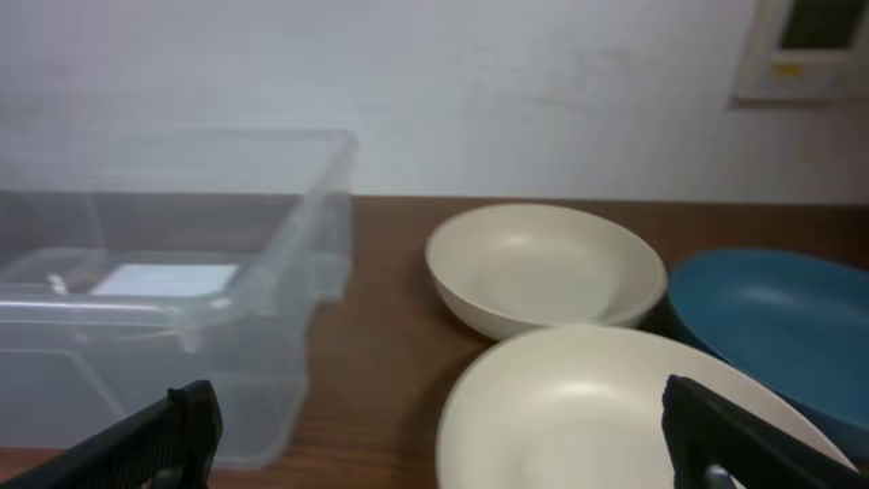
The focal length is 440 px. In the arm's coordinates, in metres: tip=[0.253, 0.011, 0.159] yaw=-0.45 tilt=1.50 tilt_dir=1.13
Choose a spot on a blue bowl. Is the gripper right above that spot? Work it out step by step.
Blue bowl: at (770, 306)
Spot straight below the gripper: below the picture
Gap right in the picture ≈ 0.294 m
Gap up in the picture ≈ 0.245 m
Picture right, in the arm's axes = (cos(yaw), sin(yaw)) = (cos(-0.45), sin(-0.45)) = (0.900, -0.435)
Picture up, in the arm's axes = (-sin(yaw), cos(yaw)) = (0.435, 0.900)
Move = gap right × picture right + gap up × picture up = 0.294 × (0.900, -0.435) + 0.245 × (0.435, 0.900) = (0.371, 0.093) m
New position = tip + move = (0.253, 0.011) + (0.371, 0.093) = (0.624, 0.104) m
Length of the move = √(0.371² + 0.093²) = 0.382 m
Lined up (within 0.02 m)? 0.382 ≥ 0.02, so no
